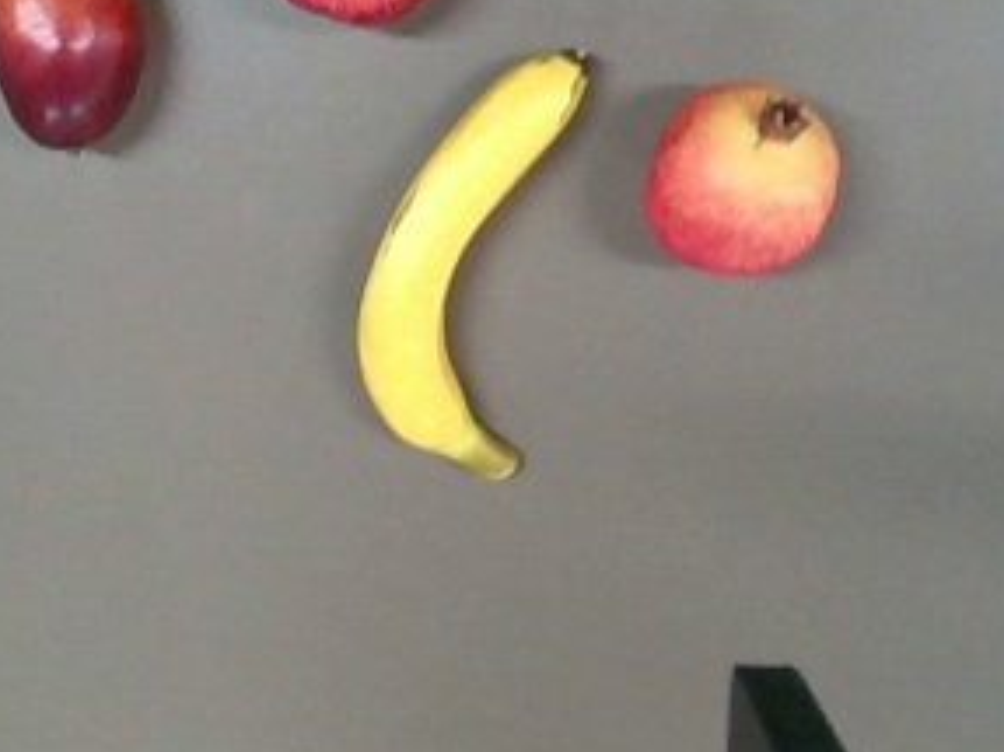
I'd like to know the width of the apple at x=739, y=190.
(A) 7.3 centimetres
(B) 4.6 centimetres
A
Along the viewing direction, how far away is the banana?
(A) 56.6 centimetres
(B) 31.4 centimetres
A
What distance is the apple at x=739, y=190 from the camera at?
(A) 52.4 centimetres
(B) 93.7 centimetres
A
